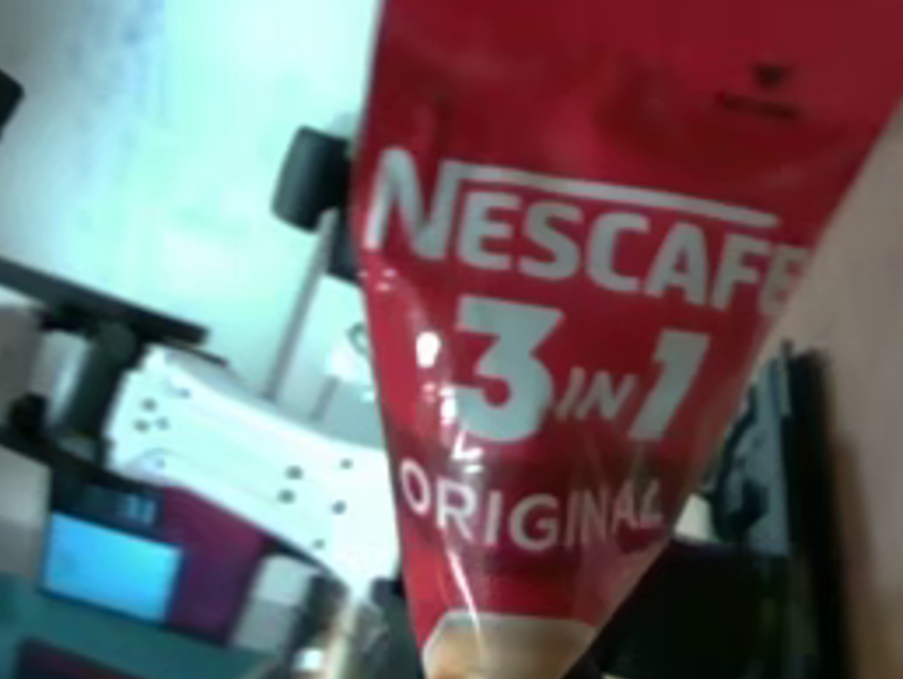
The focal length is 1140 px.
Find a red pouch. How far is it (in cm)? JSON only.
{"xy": [645, 71], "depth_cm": 6.4}
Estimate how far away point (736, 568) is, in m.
0.45
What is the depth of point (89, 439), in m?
0.55
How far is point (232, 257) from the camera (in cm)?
323.9
